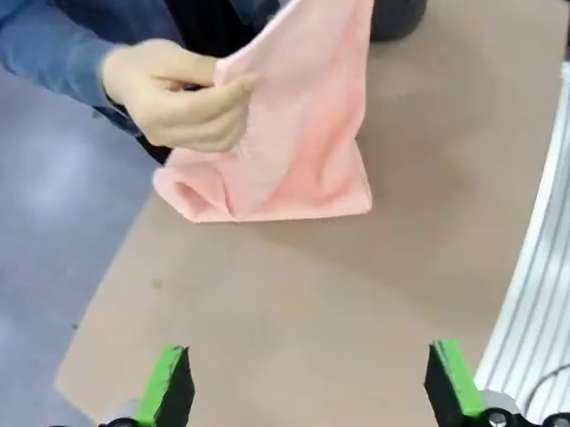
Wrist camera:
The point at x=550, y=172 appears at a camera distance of 756 millimetres.
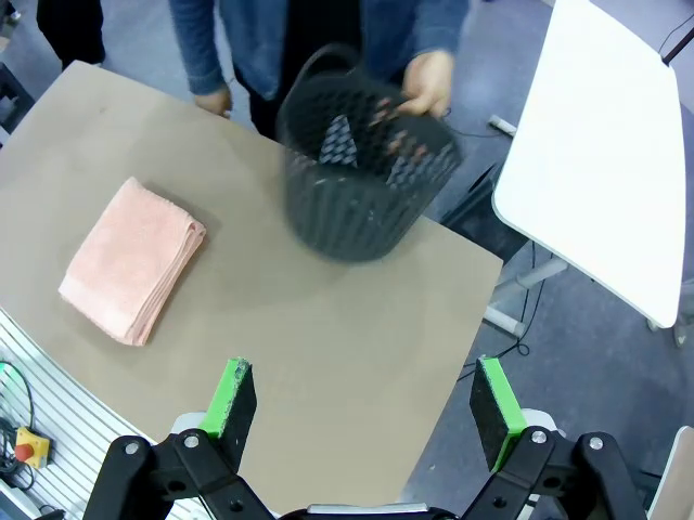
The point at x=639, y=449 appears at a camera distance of 1520 millimetres.
